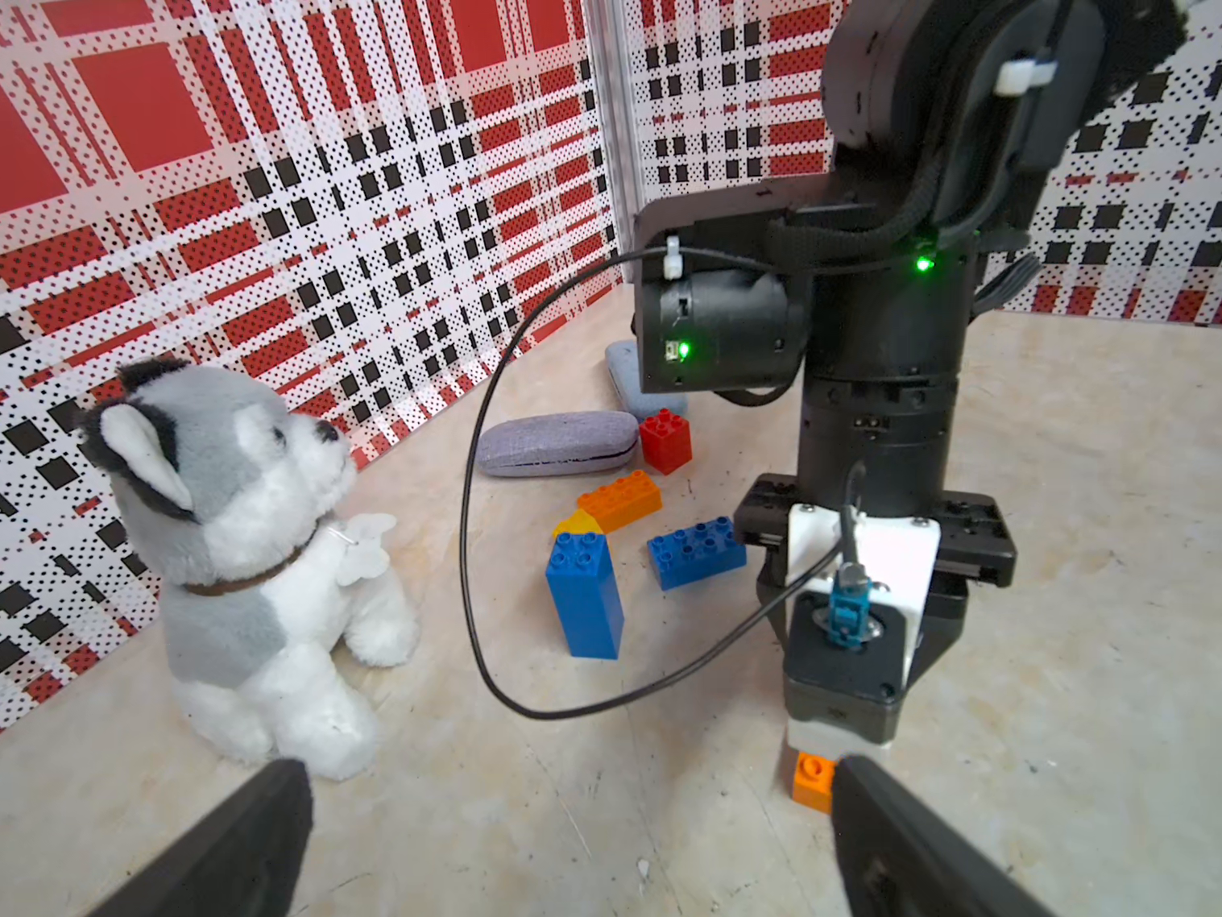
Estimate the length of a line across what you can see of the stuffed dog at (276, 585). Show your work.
Actual size ≈ 23.5 cm
Edges: (194, 366), (348, 776)
Size in the image = sqrt((348 - 194)^2 + (776 - 366)^2) = 438 px
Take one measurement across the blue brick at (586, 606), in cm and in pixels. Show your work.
Actual size ≈ 8.2 cm
Edges: (571, 534), (597, 658)
Size in the image = sqrt((597 - 571)^2 + (658 - 534)^2) = 127 px
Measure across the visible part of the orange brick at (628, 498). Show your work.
Actual size ≈ 5.8 cm
Edges: (592, 516), (656, 485)
Size in the image = sqrt((656 - 592)^2 + (516 - 485)^2) = 71 px
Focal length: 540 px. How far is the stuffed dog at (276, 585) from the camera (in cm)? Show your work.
Distance from the camera = focal length * actual size / size in the image = 540 * 23.5 / 438 = 29.0 cm
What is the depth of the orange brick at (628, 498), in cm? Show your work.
Distance from the camera = focal length * actual size / size in the image = 540 * 5.8 / 71 = 44.1 cm
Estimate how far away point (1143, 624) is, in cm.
30.0
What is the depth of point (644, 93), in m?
0.764
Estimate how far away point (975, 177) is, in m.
0.164
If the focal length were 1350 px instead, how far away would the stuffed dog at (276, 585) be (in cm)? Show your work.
Distance from the camera = focal length * actual size / size in the image = 1350 * 23.5 / 438 = 72.4 cm
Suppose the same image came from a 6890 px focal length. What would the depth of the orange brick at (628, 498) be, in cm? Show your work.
Distance from the camera = focal length * actual size / size in the image = 6890 * 5.8 / 71 = 562.8 cm
